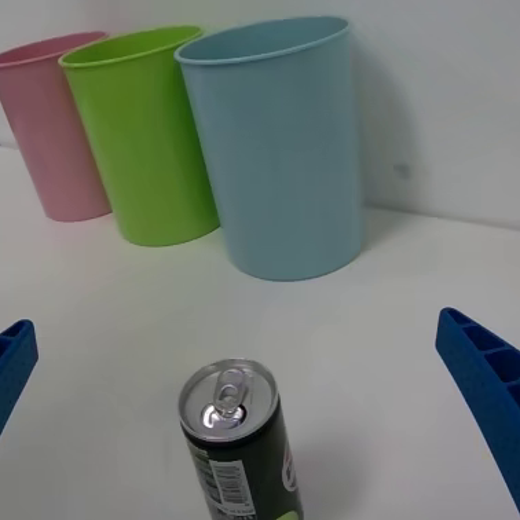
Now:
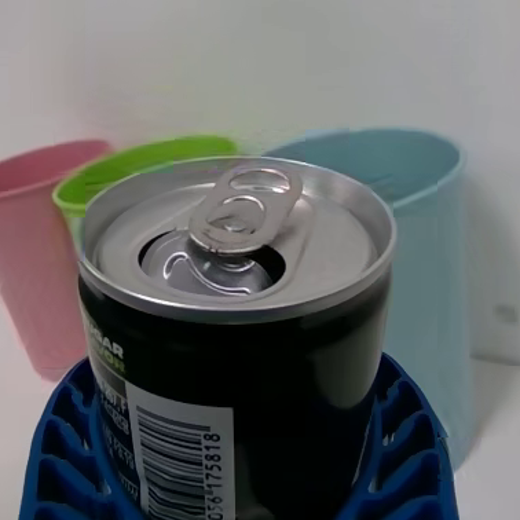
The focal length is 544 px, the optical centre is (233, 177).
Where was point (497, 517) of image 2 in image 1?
[357, 292]
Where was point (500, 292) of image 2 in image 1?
[398, 152]
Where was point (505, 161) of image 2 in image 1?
[400, 44]
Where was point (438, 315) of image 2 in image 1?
[322, 143]
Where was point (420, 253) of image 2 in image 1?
[305, 91]
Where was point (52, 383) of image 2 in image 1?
[58, 221]
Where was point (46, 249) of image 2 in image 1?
[54, 109]
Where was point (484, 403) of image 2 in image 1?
[376, 234]
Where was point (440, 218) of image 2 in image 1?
[321, 67]
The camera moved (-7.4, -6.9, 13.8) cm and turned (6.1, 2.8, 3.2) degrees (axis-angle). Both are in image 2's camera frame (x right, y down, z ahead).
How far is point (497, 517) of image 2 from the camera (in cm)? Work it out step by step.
Same point in image 1: (357, 292)
Lens distortion: too large to triangulate
Estimated depth ≈ 34.4 cm
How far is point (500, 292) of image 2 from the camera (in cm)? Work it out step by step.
Same point in image 1: (398, 152)
Lens distortion: small
With the camera's turn undone = (398, 152) rotated by (-6.1, -2.8, -3.2) degrees = (369, 202)
Shift in x = 369 − 500 = -131 px
Pixels from centre = 369 − 233 = 136 px
Depth = (focal length × move right − pixels from centre × move ahead) / shift = (544 × (-7.4) − 136 × 13.8) / (-131) = (-4025.6 − 1876.8) / (-131) = -5902.4 / (-131) = 45.1 cm
